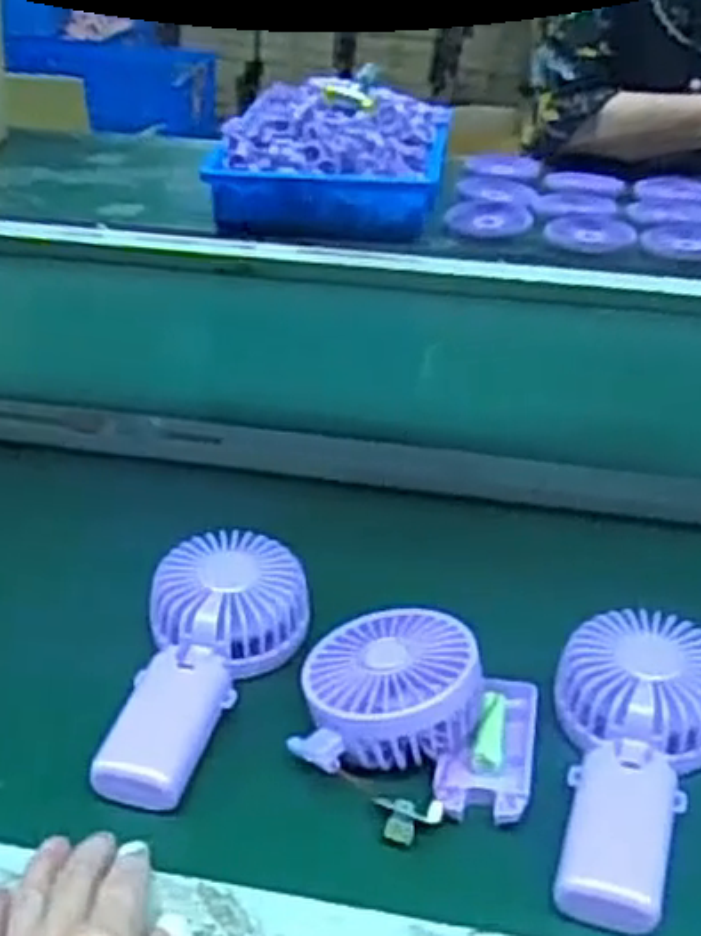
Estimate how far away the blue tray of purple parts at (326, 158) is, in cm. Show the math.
Edge pixels: (203, 162), (443, 172)
Physical size: about 27.2 cm
Size in the image = sqrt((443 - 203)^2 + (172 - 162)^2) = 240 px
Focal length: about 1190 px
Distance = focal length * physical size / size in the image = 1190 * 27.2 / 240 = 134.9 cm
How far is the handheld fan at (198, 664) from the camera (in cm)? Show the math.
Edge pixels: (250, 530), (157, 812)
Physical size: about 15.2 cm
Size in the image = sqrt((250 - 157)^2 + (812 - 530)^2) = 297 px
Distance = focal length * physical size / size in the image = 1190 * 15.2 / 297 = 60.9 cm
